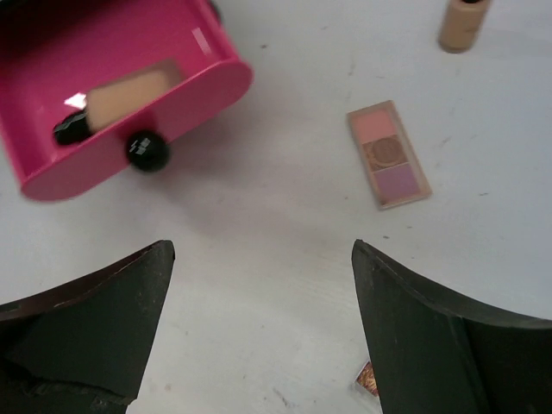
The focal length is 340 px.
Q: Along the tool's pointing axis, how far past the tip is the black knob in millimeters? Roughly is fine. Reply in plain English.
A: In the pointing direction, the distance still to close between the jaws and the black knob is 86 mm.
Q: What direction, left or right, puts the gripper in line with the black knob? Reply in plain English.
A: In the photo, the black knob is found to the left of the gripper.
